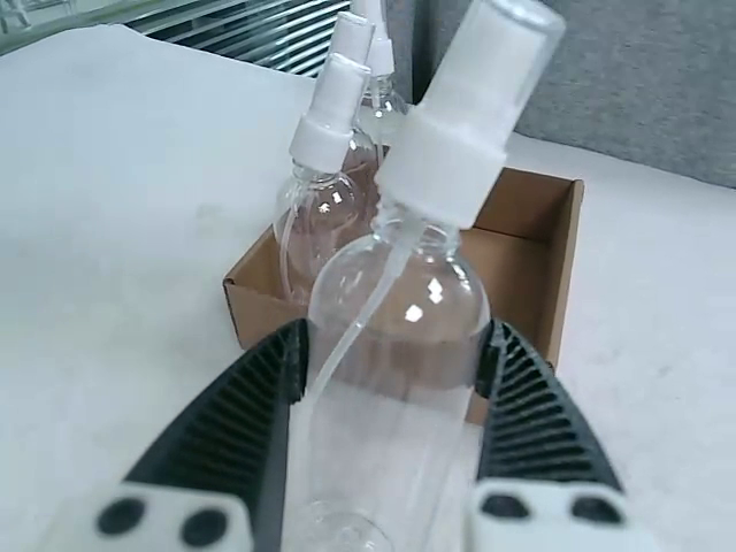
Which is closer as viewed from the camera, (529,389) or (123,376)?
(529,389)

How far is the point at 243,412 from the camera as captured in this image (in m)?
0.098

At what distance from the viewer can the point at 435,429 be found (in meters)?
0.130

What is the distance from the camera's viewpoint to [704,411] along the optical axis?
10.24 inches

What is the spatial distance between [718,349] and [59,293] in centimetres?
39.7

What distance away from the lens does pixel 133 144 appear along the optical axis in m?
0.496

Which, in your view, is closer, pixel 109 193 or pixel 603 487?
pixel 603 487

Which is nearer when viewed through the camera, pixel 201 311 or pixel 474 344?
pixel 474 344

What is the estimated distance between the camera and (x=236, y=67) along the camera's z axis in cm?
67.0

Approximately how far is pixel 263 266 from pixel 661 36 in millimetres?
311

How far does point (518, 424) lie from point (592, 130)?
377 mm

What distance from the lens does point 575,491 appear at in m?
0.078

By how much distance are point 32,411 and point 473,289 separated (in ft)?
0.824

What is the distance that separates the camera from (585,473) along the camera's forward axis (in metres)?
0.083

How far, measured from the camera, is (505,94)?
0.094 m

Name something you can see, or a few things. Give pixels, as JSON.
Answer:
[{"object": "clear bottle", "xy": [403, 282]}]

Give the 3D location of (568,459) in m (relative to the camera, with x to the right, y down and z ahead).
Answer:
(0.031, 0.030, 0.086)

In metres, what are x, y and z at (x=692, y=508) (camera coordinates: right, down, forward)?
(0.134, 0.099, 0.222)
